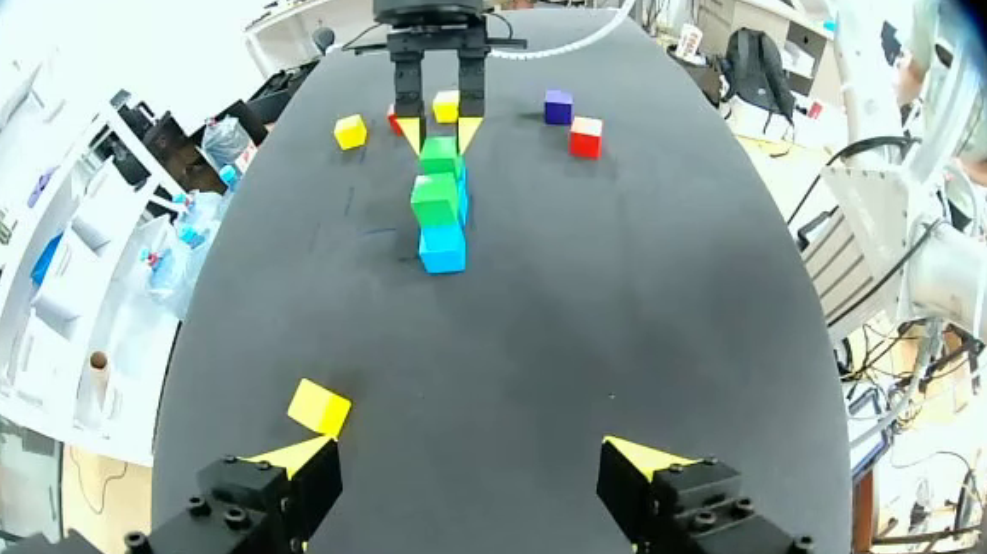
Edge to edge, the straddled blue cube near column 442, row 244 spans 3.5 cm.
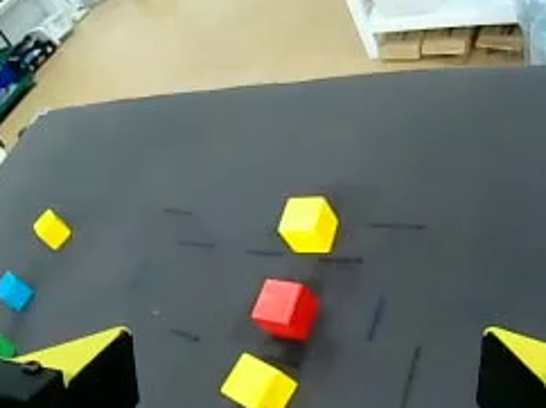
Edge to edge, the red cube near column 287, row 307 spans 3.9 cm.
